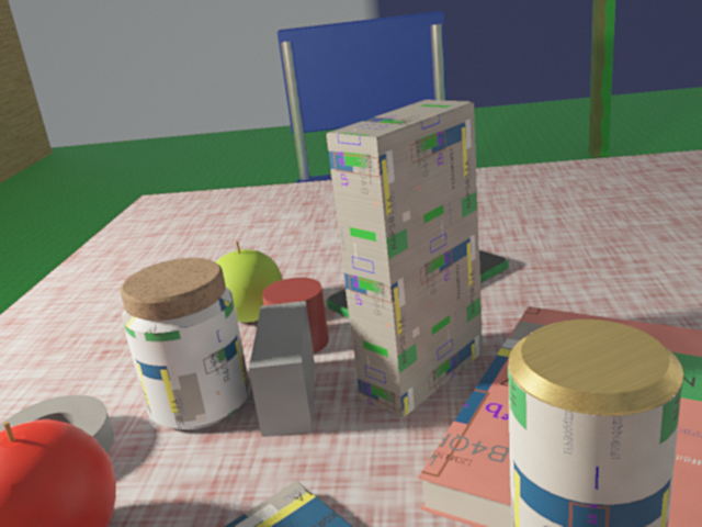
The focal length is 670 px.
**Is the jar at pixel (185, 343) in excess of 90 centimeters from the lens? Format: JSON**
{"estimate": false}

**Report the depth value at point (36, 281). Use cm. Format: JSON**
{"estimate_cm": 261.6}

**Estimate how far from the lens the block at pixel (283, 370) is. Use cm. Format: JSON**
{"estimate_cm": 39.5}

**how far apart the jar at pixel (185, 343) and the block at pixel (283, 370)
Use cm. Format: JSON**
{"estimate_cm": 6.0}

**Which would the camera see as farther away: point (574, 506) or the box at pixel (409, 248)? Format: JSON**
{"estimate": "box at pixel (409, 248)"}

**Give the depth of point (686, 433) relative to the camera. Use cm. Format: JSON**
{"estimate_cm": 34.3}

